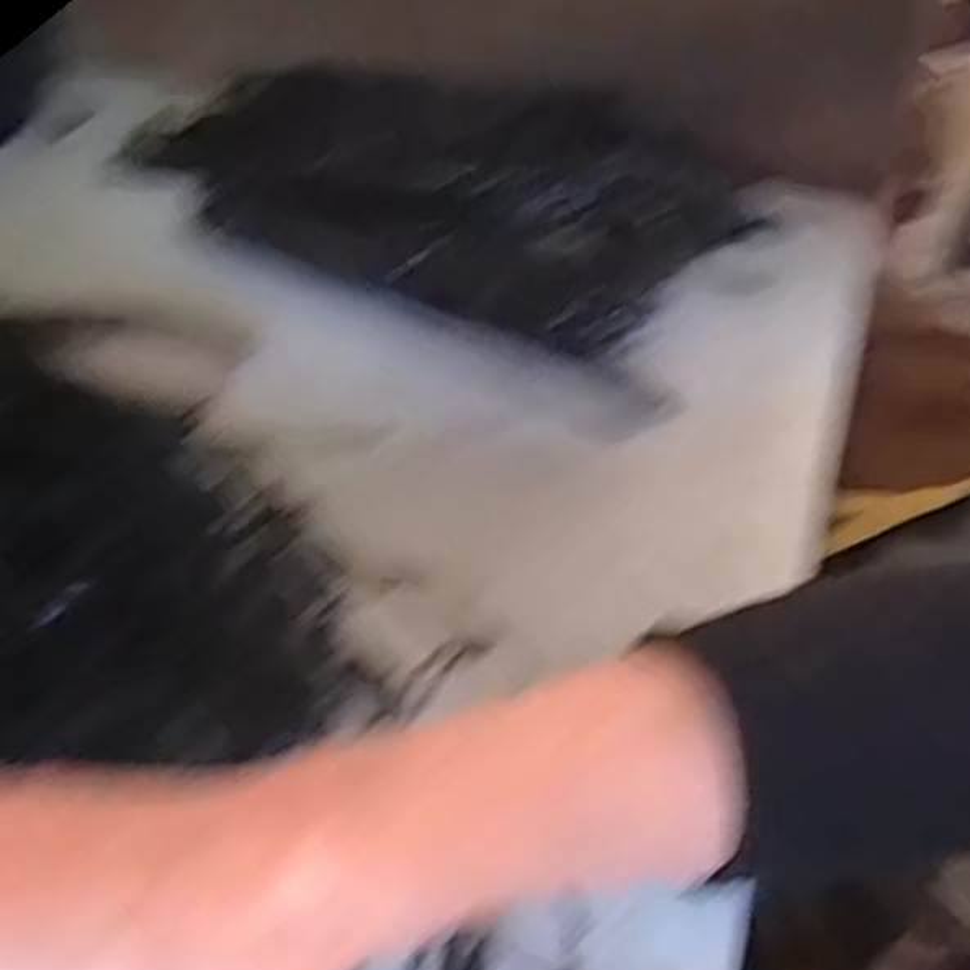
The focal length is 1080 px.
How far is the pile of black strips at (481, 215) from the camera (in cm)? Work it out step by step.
Edge pixels: (138, 132), (652, 307)
Actual span ≈ 22.3 cm
Apparent span = √((652 − 138)² + (307 − 132)²) = 543 px
Distance = focal length × actual span / apparent span = 1080 × 22.3 / 543 = 44.4 cm
